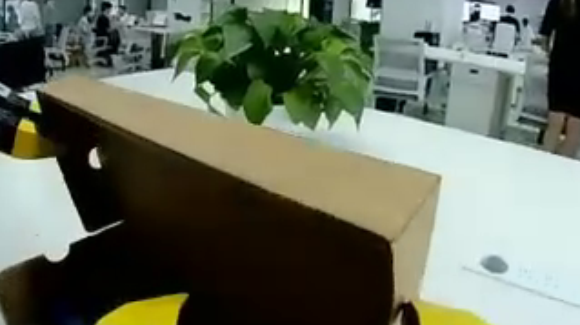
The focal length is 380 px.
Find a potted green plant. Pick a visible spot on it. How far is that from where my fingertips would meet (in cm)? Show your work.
Where the fingertips would meet: at (324, 278), depth ≈ 12.8 cm
Potted green plant: at (277, 66), depth ≈ 63.1 cm
Ahead = object depth − fingertip depth = 63.1 − 12.8 = 50.3 cm
Right of the fingertips ≈ -3.6 cm
Down from the fingertips ≈ -14.8 cm
Total distance = √(ahead² + right² + down²) = √(50.3² + (-3.6)² + (-14.8)²) = 52.6 cm
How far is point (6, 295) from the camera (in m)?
0.251
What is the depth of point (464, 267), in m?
0.435
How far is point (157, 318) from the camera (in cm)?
8.7
